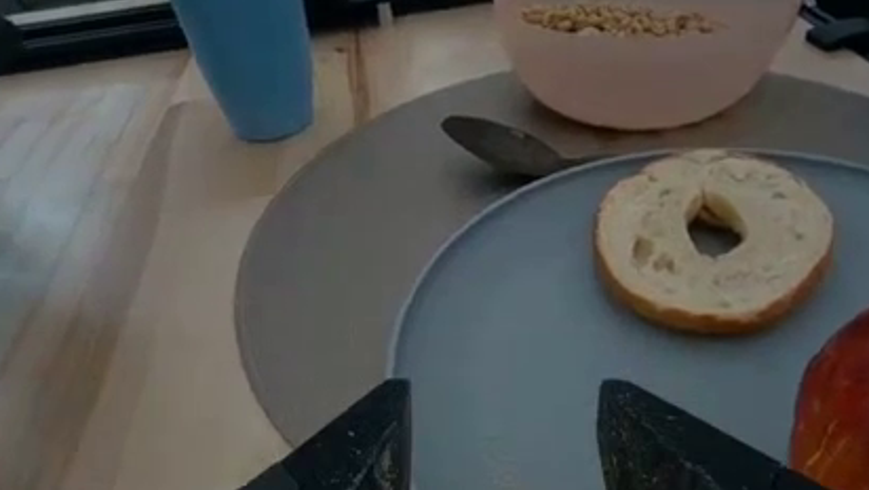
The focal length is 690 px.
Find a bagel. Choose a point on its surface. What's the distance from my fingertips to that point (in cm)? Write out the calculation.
Where the fingertips would meet: at (517, 417), depth ≈ 11.0 cm
Bagel: at (694, 292), depth ≈ 26.4 cm
Ahead = object depth - fingertip depth = 26.4 - 11.0 = 15.4 cm
Right of the fingertips ≈ 8.3 cm
Down from the fingertips ≈ -2.1 cm
Total distance = sqrt(ahead^2 + right^2 + down^2) = sqrt(15.4^2 + 8.3^2 + (-2.1)^2) = 17.6 cm
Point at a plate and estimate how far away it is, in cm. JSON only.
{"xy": [513, 334], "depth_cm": 27.2}
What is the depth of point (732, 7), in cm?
43.3
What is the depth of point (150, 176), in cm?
41.8
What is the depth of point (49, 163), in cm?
44.8
